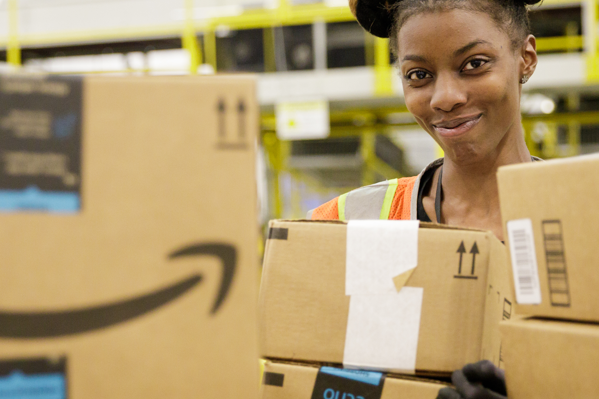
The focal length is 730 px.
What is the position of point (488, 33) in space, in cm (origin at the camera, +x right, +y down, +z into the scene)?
(42, -37, 165)

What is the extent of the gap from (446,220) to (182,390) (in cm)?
122

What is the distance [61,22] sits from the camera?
295 inches

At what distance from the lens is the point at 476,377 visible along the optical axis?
1028mm

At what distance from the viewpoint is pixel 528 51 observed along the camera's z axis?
181cm

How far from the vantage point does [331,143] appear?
7729 millimetres

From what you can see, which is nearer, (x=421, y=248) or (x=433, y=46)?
(x=421, y=248)

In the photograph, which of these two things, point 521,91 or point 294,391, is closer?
point 294,391

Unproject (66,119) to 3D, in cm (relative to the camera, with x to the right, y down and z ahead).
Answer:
(-24, -8, 73)

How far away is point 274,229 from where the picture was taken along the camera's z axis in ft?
3.82

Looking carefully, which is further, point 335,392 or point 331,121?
point 331,121

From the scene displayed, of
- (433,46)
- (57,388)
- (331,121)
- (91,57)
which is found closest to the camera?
(57,388)

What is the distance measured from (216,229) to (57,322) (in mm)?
183

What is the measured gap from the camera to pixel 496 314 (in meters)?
1.15

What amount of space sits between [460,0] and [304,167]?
6.58 meters

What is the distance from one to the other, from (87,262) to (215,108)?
0.21 m

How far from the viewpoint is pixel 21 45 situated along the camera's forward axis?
675 cm

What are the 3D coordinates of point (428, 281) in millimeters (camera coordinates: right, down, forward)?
(194, 124, 1100)

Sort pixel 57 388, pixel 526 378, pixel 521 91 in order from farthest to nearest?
pixel 521 91
pixel 526 378
pixel 57 388

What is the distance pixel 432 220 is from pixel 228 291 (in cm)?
114

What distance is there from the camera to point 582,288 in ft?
2.96

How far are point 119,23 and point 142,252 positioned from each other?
715cm

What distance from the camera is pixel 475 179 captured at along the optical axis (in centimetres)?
182
